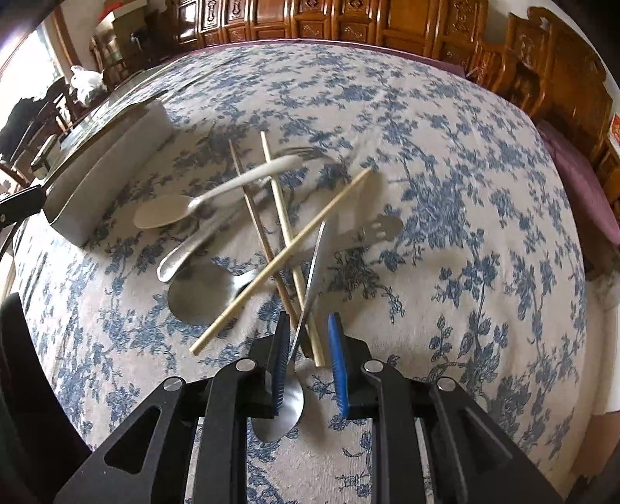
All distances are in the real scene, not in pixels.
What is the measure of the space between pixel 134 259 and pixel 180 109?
0.902 feet

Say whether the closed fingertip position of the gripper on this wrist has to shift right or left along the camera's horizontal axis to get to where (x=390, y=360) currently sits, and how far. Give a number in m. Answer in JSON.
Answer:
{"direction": "right", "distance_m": 0.048}

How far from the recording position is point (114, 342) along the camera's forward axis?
0.458ft

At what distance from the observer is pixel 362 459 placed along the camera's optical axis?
0.104 m

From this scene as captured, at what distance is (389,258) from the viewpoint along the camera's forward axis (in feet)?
0.519

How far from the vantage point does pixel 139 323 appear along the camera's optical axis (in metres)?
0.146

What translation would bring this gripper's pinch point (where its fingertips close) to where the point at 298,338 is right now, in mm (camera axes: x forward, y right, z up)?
(7, -7, -9)

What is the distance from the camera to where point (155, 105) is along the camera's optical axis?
20.2cm

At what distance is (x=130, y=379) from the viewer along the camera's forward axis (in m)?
0.127

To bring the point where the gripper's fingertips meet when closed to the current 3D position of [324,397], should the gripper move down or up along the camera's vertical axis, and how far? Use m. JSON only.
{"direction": "down", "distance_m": 0.043}

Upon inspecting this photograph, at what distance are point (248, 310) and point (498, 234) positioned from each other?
8.51 inches

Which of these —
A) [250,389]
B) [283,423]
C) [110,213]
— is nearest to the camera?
[250,389]

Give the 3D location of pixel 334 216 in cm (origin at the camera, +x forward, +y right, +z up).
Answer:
(17.5, 1.9, 3.3)

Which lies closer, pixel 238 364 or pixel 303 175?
pixel 238 364

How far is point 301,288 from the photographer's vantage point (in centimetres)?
14.7

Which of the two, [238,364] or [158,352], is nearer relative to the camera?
[238,364]

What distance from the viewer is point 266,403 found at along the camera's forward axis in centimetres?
6.5

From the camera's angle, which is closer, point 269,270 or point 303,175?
point 269,270

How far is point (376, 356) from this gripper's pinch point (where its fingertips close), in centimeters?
4.5

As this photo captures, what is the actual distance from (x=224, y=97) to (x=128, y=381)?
378 mm

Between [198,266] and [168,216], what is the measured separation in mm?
66

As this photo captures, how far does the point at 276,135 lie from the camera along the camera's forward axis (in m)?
0.225

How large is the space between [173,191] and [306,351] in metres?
0.191

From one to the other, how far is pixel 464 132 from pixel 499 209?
13.0cm

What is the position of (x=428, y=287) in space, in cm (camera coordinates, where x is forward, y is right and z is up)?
(14.8, 8.2, -1.7)

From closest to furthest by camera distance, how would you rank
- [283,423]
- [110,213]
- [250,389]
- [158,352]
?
[250,389]
[283,423]
[158,352]
[110,213]

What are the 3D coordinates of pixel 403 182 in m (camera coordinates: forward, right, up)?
(0.188, 0.082, 0.069)
